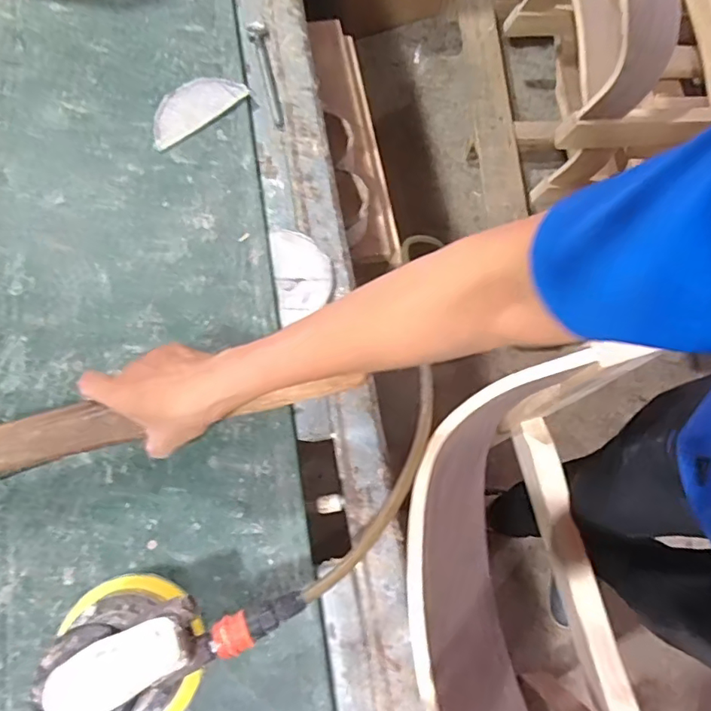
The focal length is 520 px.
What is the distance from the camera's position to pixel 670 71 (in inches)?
46.09

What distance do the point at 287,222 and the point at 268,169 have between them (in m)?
0.069

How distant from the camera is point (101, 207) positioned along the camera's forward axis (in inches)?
21.08

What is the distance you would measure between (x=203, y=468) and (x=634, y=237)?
0.386 m

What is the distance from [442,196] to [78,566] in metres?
1.147

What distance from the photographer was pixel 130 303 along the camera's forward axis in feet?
1.668

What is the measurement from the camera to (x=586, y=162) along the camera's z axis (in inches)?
41.56

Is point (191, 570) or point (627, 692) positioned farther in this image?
point (627, 692)

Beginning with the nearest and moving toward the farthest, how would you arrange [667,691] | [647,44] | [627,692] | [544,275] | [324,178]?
1. [544,275]
2. [324,178]
3. [627,692]
4. [647,44]
5. [667,691]

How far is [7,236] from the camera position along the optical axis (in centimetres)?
52.2

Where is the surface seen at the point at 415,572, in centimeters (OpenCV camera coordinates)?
(5.1, 18.3, 44.0)

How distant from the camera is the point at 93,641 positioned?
352 millimetres

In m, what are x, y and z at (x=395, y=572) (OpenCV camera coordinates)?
(0.035, 0.187, 0.448)

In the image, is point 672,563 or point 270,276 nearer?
point 270,276

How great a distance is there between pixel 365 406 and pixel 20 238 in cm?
38.3

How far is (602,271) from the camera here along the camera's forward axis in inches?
9.01

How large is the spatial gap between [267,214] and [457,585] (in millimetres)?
414

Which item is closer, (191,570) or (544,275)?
(544,275)

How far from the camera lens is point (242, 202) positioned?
54.1cm

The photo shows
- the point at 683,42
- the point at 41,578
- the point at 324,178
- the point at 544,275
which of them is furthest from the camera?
the point at 683,42

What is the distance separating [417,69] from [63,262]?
1181 millimetres

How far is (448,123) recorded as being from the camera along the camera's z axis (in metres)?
1.374

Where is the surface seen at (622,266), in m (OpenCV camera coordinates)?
(0.113, -0.038, 0.221)
